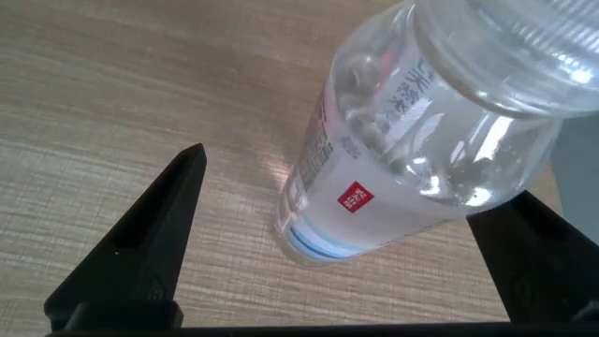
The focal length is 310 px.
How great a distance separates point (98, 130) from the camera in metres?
0.21

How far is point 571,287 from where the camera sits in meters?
0.07

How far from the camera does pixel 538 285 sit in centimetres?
7.4

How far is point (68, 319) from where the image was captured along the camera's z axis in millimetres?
61

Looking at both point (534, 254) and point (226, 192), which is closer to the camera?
point (534, 254)

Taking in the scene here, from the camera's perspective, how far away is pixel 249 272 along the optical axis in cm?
20.1

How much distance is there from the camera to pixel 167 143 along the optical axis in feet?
0.72

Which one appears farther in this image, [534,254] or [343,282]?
[343,282]

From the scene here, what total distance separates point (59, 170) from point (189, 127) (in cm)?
8.8

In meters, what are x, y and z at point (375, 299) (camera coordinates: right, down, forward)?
(0.053, 0.092, 0.210)

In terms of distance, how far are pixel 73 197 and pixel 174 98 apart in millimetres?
96

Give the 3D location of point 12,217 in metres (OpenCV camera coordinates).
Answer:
(-0.177, 0.031, 0.186)

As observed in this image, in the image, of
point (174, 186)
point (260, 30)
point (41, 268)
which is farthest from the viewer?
point (260, 30)

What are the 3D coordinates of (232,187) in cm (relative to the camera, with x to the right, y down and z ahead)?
(-4.7, 1.5, 21.8)

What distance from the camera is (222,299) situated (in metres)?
0.19

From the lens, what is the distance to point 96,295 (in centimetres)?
6.4

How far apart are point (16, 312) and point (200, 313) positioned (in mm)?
101

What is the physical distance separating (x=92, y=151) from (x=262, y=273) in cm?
14.4

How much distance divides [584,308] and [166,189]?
0.354ft

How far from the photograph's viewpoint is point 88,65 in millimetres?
230

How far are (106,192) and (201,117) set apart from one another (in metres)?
0.08

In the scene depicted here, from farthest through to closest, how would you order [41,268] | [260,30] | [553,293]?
[260,30]
[41,268]
[553,293]

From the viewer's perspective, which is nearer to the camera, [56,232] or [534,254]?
[534,254]
